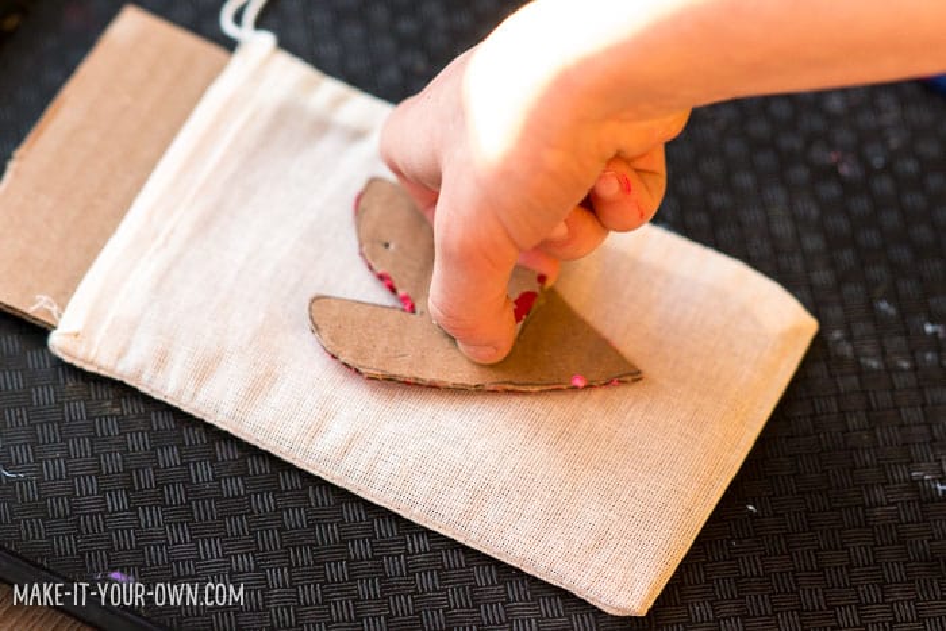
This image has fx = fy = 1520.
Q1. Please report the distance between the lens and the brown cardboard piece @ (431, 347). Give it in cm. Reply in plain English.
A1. The range from the camera to the brown cardboard piece @ (431, 347) is 32.2 centimetres.

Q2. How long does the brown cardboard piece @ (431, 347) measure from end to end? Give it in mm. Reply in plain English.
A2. The span of the brown cardboard piece @ (431, 347) along its longest direction is 70 millimetres.

